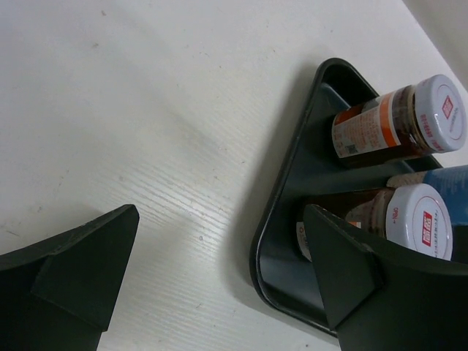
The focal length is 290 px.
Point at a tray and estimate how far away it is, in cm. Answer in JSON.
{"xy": [283, 277], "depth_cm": 23.3}
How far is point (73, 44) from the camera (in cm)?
17.3
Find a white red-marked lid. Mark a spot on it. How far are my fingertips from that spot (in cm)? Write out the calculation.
Where the fingertips would meet: at (219, 211), depth ≈ 14.9 cm
White red-marked lid: at (441, 116), depth ≈ 20.9 cm
Forward = object depth − fingertip depth = 20.9 − 14.9 = 6.0 cm
Right of the fingertips ≈ 16.2 cm
Down from the fingertips ≈ -6.3 cm
Total distance = √(forward² + right² + down²) = √(6.0² + 16.2² + (-6.3)²) = 18.4 cm
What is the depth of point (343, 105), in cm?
30.5
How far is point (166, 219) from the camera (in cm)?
18.9
